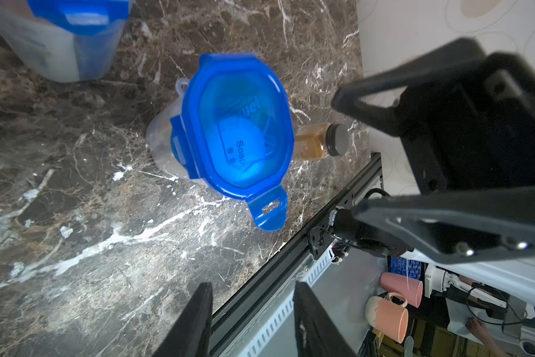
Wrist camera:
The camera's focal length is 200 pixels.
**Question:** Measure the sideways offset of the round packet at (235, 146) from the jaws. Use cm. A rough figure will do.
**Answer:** 1 cm left

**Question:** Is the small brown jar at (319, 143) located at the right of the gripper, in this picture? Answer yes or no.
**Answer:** yes

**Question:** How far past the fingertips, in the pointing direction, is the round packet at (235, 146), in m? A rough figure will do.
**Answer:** approximately 0.06 m

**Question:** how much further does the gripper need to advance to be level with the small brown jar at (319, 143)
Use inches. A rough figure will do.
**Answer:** approximately 9 in

